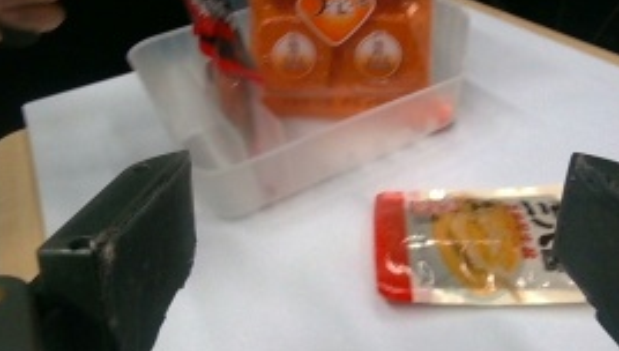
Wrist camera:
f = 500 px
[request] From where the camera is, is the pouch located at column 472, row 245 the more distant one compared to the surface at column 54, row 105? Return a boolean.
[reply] False
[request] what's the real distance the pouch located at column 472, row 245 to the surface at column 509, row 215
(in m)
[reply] Around 0.035 m, point to point.
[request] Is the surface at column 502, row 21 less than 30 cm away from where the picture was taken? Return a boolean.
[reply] False
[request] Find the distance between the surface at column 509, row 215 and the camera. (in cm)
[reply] I'd say 30.2 cm.
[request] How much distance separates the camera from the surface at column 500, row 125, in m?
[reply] 0.402 m, roughly.
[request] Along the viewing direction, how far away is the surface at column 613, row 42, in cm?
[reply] I'd say 142.9 cm.
